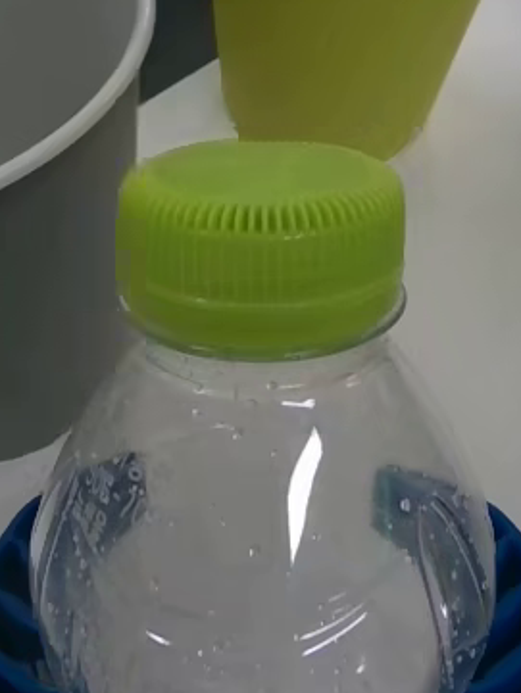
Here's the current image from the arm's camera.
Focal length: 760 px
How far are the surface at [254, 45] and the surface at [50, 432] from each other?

approx. 0.256 meters

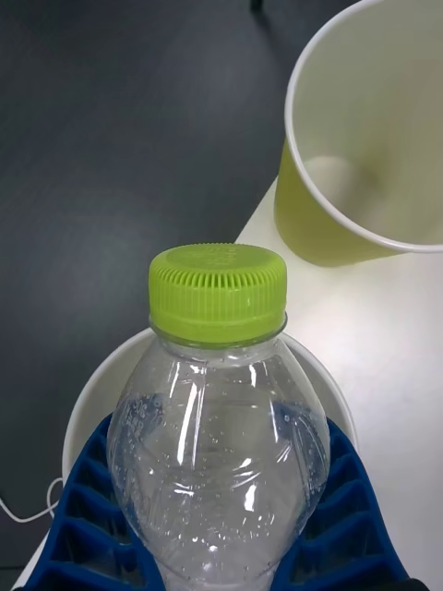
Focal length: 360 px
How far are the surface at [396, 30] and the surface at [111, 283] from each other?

approx. 1.117 meters

